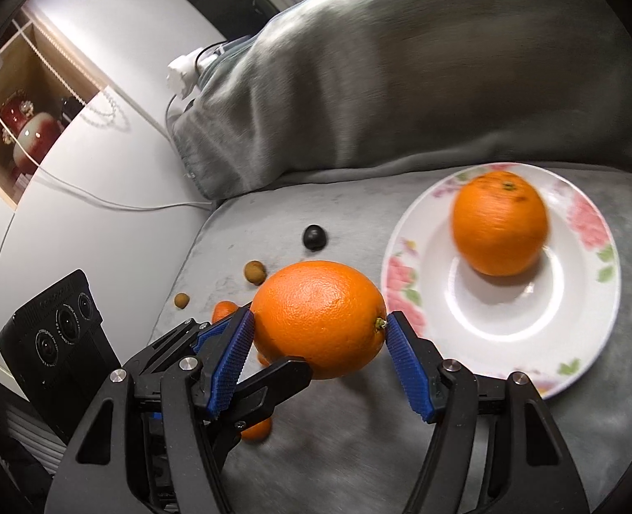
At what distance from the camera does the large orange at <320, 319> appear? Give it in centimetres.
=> 10.7 cm
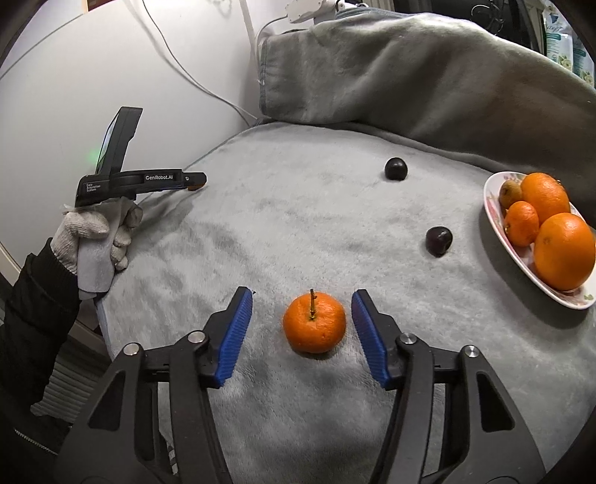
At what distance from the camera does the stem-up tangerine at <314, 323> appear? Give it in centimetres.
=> 11.7 cm
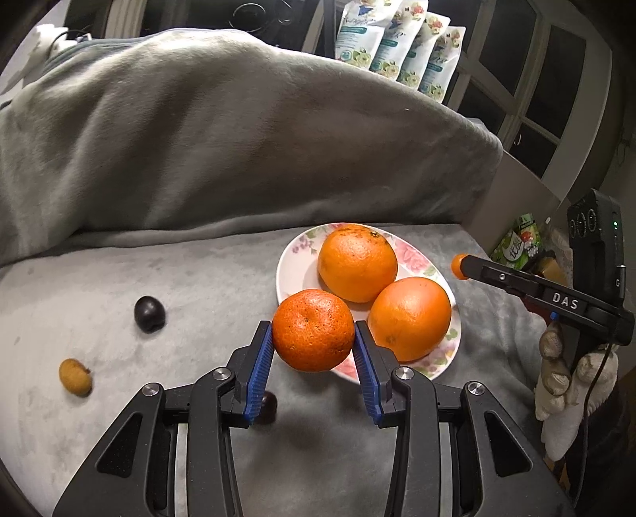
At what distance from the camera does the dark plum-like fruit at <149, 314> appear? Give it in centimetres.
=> 15.2 cm
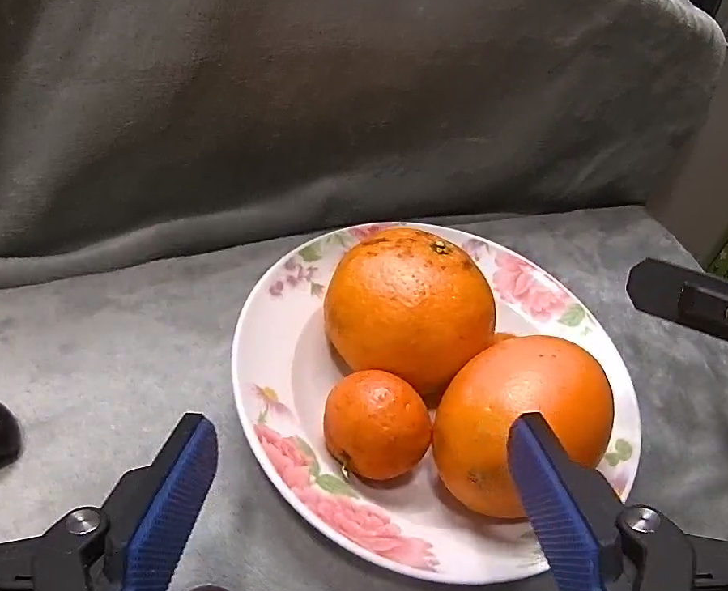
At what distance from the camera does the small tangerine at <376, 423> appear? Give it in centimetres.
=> 16.4 cm
